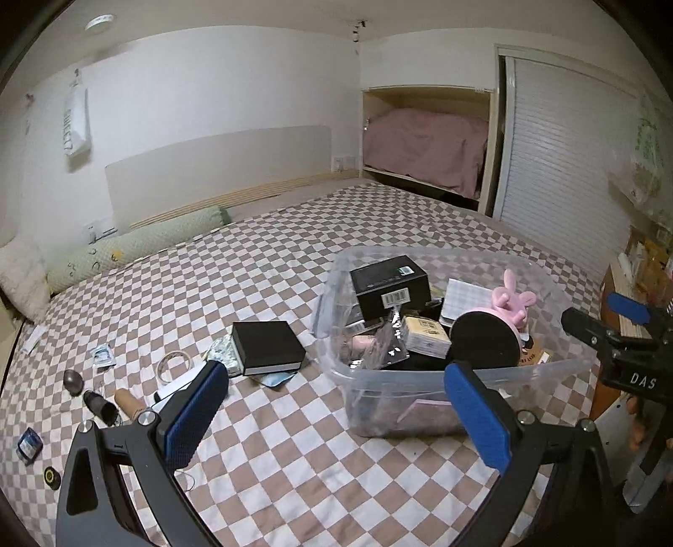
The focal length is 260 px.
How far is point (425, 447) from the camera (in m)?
0.322
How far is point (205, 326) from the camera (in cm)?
54.6
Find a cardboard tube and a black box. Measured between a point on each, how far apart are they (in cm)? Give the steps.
Cardboard tube: pixel (125, 399), depth ≈ 33.0 cm
Black box: pixel (391, 282), depth ≈ 33.7 cm
Difference across the image ≈ 51.3 cm
Depth difference = 33.7 - 33.0 = 0.7 cm
Straight-line distance = √(difference across the image² + depth difference²) = √(51.3² + 0.7²) = 51.3 cm
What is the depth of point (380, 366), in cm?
25.8
